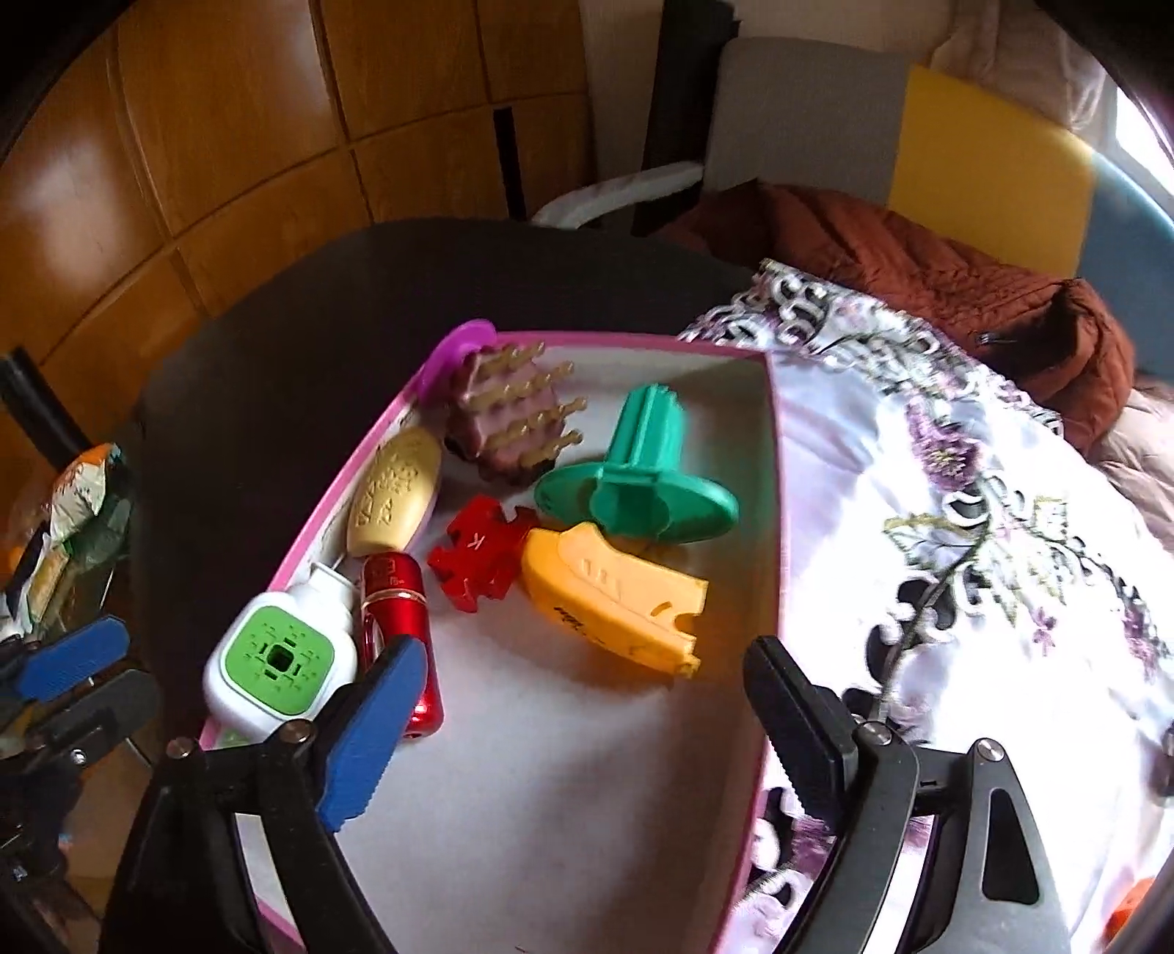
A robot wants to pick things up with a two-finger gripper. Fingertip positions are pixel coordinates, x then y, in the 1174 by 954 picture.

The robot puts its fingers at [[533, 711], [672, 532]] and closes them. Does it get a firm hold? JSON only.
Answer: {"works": false, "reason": "blocked"}

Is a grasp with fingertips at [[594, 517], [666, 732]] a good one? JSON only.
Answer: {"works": false, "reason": "blocked"}

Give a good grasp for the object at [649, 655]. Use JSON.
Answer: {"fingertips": [[497, 598], [729, 631]]}

